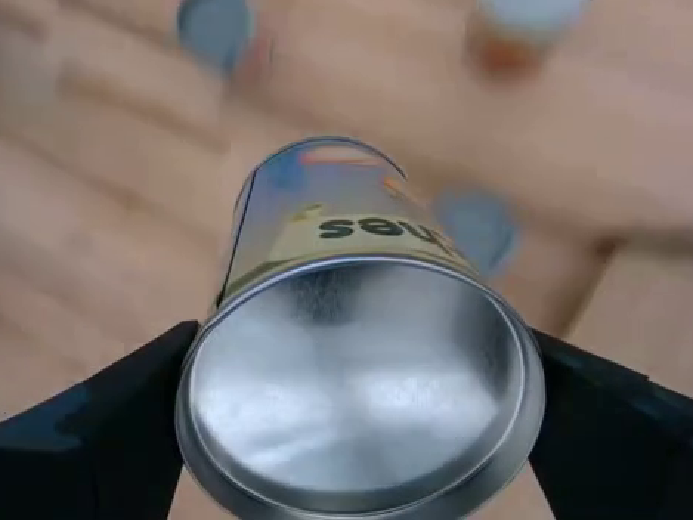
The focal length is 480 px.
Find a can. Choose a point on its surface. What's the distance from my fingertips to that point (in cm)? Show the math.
Where the fingertips would meet: at (357, 339), depth ~ 10.9 cm
Can: at (361, 404), depth ~ 10.4 cm
Forward = object depth - fingertip depth = 10.4 - 10.9 = -0.5 cm
Right of the fingertips ~ 0.0 cm
Down from the fingertips ~ 1.3 cm
Distance = sqrt(forward**2 + right**2 + down**2) = sqrt((-0.5)**2 + 0.0**2 + 1.3**2) = 1.4 cm
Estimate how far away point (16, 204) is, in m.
0.498
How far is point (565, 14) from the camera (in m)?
0.270
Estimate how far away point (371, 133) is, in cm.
40.2
